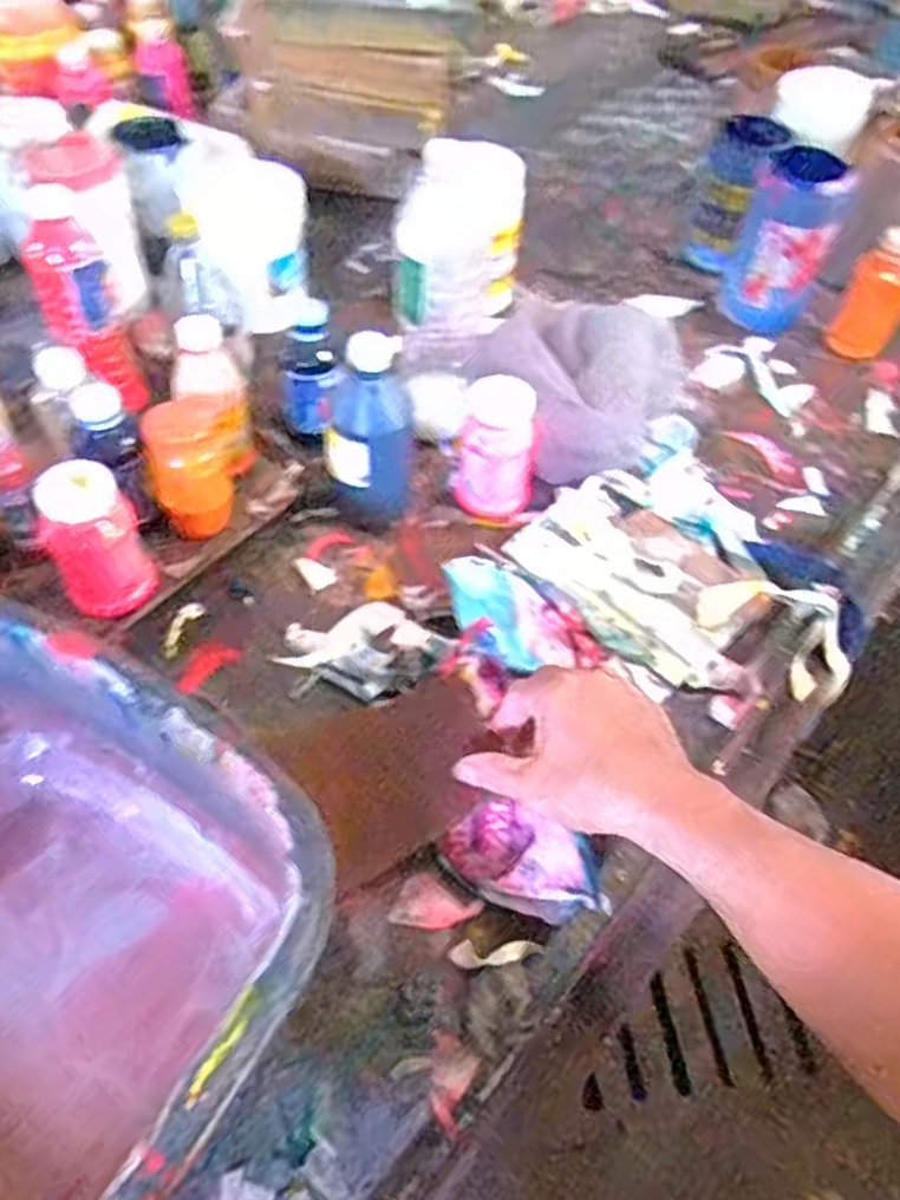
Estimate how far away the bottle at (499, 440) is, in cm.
74.7
